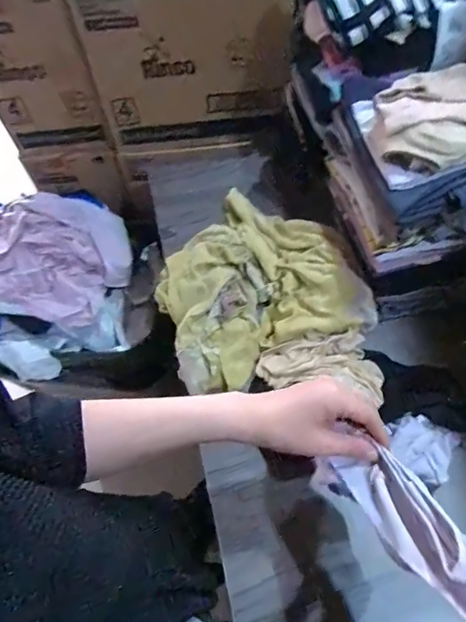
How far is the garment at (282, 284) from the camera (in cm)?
74.7
